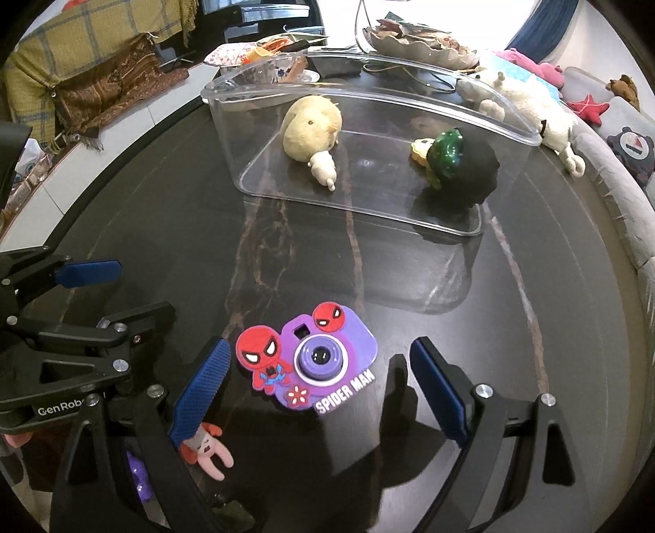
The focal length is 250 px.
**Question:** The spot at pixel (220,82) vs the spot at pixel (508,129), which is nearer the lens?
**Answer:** The spot at pixel (508,129)

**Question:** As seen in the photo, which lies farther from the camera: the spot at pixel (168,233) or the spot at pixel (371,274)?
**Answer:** The spot at pixel (168,233)

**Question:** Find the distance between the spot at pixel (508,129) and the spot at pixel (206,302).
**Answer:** 0.208 metres

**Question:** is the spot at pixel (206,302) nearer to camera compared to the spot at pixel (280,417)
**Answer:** No

